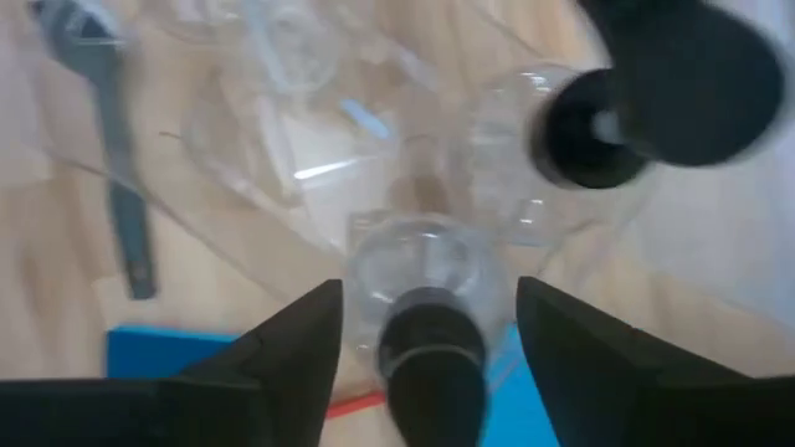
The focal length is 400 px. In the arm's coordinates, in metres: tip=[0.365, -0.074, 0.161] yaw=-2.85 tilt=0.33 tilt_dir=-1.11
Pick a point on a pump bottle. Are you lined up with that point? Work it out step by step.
Pump bottle: pixel (429, 325)
Going straight down, the gripper lands at: (433, 294)
Error right in the picture ≈ -0.001 m
Error up in the picture ≈ -0.005 m
Picture right, in the arm's axes = (cos(yaw), sin(yaw)) = (cos(-2.85), sin(-2.85)) = (-0.958, -0.287)
Picture up, in the arm's axes = (-sin(yaw), cos(yaw)) = (0.287, -0.958)
Move = error right × picture right + error up × picture up = -0.001 × (-0.958, -0.287) + (-0.005) × (0.287, -0.958) = (0.000, 0.005) m
New position = tip + move = (0.365, -0.074) + (0.000, 0.005) = (0.365, -0.069) m
Length of the move = √(0.000² + 0.005²) = 0.005 m
Lined up (within 0.02 m)? 0.005 < 0.02, so yes
